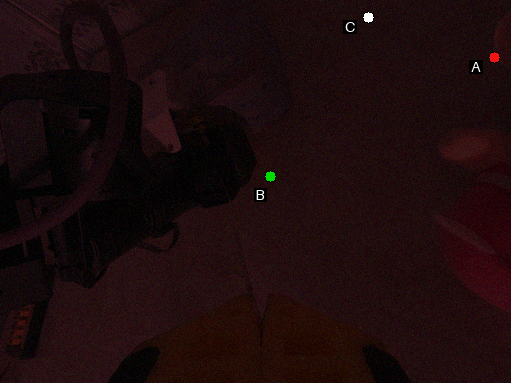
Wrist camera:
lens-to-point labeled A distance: 23.5 centimeters
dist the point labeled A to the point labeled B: 20.9 centimeters
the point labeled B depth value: 32.5 centimeters
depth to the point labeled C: 31.2 centimeters
